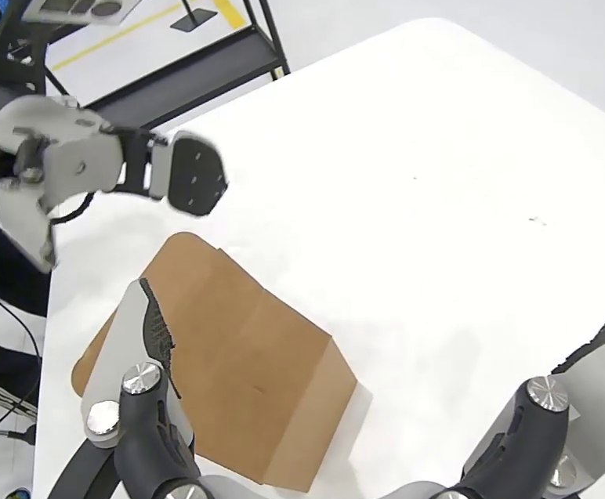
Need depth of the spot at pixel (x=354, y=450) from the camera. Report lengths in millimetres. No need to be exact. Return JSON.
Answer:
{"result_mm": 240}
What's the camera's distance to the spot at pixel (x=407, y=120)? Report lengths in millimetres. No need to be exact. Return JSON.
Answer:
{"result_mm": 405}
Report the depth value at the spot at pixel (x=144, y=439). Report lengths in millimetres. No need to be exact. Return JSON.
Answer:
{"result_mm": 76}
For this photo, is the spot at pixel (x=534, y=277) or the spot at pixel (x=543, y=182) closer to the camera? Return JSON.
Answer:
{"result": "spot at pixel (x=534, y=277)"}
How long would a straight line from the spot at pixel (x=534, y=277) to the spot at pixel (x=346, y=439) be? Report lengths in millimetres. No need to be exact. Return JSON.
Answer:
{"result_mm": 178}
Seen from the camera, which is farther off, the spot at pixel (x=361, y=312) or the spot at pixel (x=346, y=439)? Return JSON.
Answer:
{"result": "spot at pixel (x=361, y=312)"}
